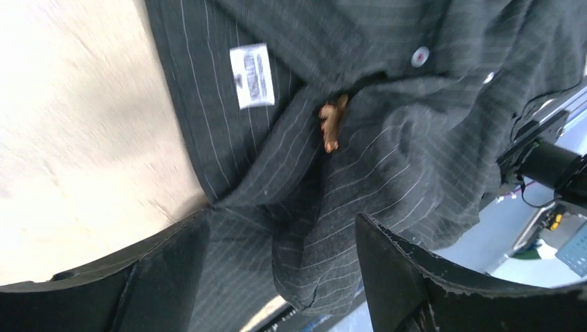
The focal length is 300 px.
Prompt: From the camera's view, to catch the white neck label at column 250, row 75 before it topples sideways into the white button at column 419, row 57, put the support on its left or right side?
Response: right

Prompt: Approaching the white neck label at column 250, row 75 to sweep it apart from the white button at column 419, row 57: come at it from the left or right, in camera terms?
Response: right

Prompt: If I push the shirt at column 387, row 166 from its right side, will it move away from the centre or toward the centre of the photo?
Response: toward the centre

Prompt: Viewed in portrait after an anticlockwise quarter-turn, does the shirt at column 387, row 166 lie toward the bottom or top?
Response: top

